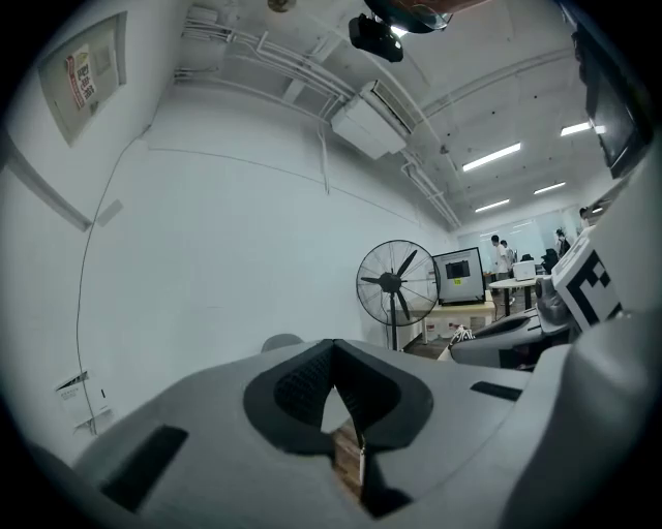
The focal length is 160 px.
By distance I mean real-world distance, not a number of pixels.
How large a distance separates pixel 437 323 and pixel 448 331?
21.2 cm

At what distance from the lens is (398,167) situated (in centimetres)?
318.6

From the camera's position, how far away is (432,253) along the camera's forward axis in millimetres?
3471

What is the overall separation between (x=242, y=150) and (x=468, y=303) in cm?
236.2

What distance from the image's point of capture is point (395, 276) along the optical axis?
120.0 centimetres

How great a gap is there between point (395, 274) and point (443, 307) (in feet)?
1.842

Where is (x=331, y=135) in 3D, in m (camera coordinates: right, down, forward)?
(0.000, -1.784, 1.821)

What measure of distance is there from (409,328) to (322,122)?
3.066 meters

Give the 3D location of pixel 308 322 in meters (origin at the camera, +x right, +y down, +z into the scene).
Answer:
(-0.178, 0.469, 1.167)

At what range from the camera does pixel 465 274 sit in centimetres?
110.3

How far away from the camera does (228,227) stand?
3.029 ft

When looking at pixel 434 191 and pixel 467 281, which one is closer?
pixel 467 281

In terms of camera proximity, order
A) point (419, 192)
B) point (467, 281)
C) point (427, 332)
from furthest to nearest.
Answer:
point (419, 192), point (427, 332), point (467, 281)

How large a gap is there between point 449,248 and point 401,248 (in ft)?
17.089

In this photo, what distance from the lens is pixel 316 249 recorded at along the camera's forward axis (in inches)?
52.95

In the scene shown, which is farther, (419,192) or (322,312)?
(419,192)

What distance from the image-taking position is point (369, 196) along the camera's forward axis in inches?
82.23

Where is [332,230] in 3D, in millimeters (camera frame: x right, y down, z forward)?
(10, -318, 1509)

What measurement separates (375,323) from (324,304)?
2.478 ft

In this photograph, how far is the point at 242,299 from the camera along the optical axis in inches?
35.75

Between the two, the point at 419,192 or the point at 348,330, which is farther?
the point at 419,192

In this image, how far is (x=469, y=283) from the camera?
108.4 centimetres

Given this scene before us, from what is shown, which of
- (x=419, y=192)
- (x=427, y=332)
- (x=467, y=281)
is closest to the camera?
(x=467, y=281)
